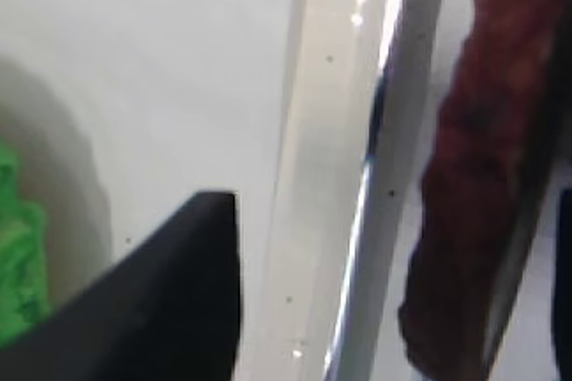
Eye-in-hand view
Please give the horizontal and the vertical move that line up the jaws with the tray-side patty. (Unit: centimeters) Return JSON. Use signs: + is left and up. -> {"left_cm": -1.5, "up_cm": 2.0}
